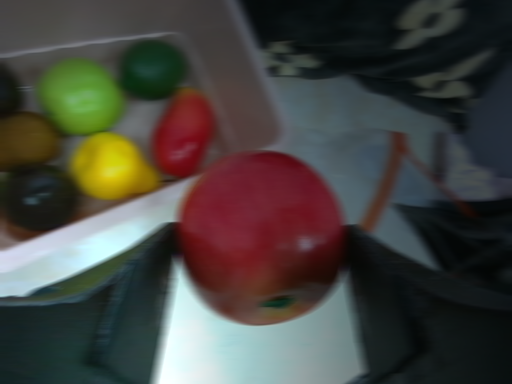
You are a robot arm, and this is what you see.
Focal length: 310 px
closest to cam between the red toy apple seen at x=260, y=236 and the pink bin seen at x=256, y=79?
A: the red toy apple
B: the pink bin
A
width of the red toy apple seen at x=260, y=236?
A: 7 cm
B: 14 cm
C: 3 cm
A
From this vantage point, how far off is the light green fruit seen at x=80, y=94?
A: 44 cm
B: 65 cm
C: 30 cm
C
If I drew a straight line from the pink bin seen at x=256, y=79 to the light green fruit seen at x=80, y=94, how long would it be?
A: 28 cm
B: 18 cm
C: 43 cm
B
